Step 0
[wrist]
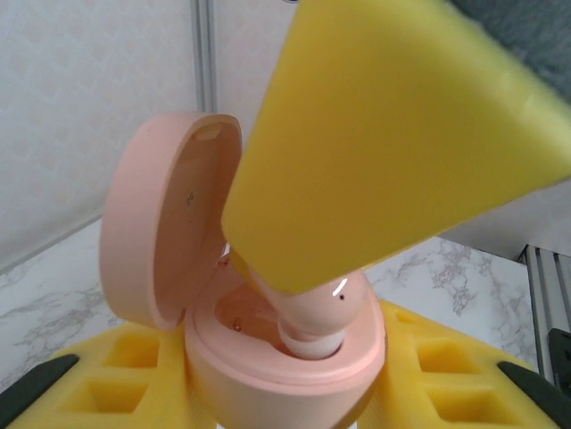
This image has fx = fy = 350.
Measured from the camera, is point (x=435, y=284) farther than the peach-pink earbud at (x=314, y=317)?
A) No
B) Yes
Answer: B
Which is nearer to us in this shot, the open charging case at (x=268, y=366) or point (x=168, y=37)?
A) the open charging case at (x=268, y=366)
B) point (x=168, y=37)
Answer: A
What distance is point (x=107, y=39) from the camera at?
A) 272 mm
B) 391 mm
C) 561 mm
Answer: C
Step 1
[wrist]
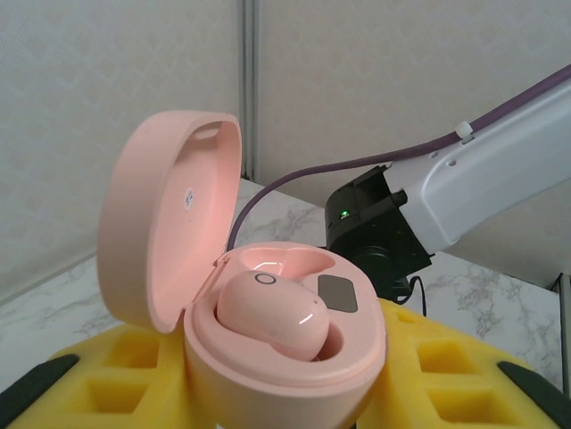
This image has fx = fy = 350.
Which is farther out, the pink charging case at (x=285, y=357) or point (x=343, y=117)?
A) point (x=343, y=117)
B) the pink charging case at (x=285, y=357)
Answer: A
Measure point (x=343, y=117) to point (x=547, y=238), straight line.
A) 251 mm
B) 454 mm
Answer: B
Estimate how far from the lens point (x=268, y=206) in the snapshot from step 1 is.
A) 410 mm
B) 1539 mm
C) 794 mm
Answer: C
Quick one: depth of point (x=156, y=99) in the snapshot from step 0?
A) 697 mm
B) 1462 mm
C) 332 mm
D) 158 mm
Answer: A
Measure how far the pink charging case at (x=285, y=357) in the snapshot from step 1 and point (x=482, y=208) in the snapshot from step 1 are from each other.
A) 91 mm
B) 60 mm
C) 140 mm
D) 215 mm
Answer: D
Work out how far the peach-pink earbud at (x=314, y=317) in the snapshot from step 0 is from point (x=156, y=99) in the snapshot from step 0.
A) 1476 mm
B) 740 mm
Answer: B
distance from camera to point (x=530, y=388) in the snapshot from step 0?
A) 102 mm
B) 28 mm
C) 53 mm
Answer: C
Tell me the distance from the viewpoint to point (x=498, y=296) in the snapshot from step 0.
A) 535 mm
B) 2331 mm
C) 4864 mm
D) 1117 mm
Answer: A
